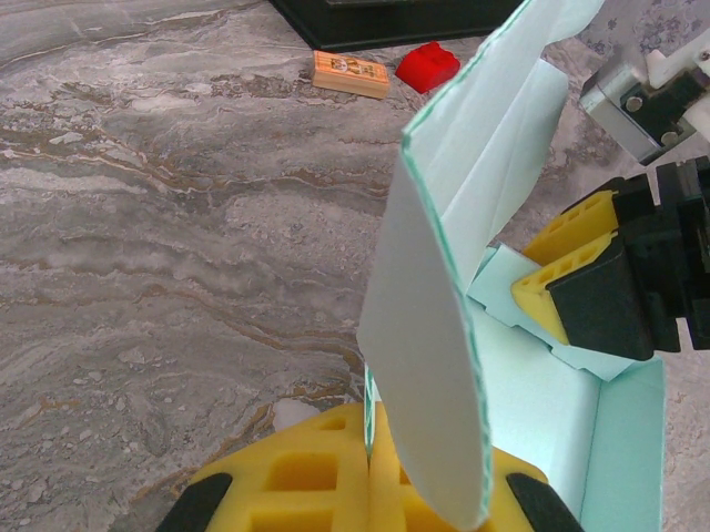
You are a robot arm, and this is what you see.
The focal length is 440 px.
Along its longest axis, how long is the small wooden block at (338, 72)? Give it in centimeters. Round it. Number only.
6
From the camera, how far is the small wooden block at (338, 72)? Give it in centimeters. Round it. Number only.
34
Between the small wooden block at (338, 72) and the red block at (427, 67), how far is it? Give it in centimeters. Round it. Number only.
9
